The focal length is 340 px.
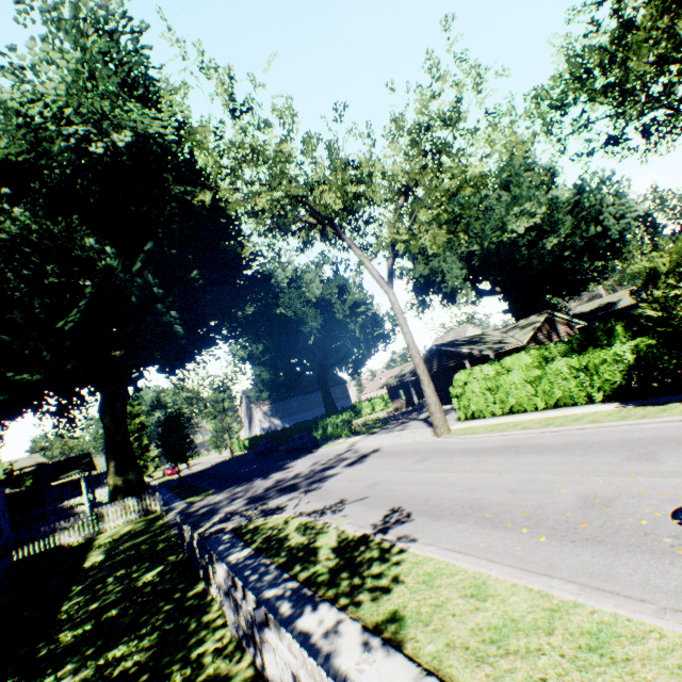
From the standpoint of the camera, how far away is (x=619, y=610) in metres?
4.15

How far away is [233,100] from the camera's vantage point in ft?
51.7

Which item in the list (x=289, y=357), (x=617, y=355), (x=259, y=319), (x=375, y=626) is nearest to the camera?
(x=375, y=626)

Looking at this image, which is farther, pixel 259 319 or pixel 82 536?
pixel 259 319

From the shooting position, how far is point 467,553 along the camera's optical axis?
663 centimetres

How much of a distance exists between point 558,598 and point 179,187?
22.8m

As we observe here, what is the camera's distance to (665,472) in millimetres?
7316

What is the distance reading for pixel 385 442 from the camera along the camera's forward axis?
22.6 meters

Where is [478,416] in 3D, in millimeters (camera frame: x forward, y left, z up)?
(21781, -8815, -4799)

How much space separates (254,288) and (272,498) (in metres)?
27.3

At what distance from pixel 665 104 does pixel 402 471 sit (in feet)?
59.8

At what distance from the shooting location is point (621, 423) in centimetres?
1130

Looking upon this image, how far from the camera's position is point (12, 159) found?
15.0 m

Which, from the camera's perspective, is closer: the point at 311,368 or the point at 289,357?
the point at 289,357

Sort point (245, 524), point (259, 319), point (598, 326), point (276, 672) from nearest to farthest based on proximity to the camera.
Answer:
1. point (276, 672)
2. point (245, 524)
3. point (598, 326)
4. point (259, 319)

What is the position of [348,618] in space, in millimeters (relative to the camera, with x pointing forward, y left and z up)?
(5605, -131, -4563)

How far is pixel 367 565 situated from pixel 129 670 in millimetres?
4702

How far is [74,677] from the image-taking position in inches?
260

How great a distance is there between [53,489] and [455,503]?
67.4m

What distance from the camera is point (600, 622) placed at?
4.06 m

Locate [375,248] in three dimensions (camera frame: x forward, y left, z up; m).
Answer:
(19.89, -2.02, 5.38)

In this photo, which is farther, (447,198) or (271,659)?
(447,198)

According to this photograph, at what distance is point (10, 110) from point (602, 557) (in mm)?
28352
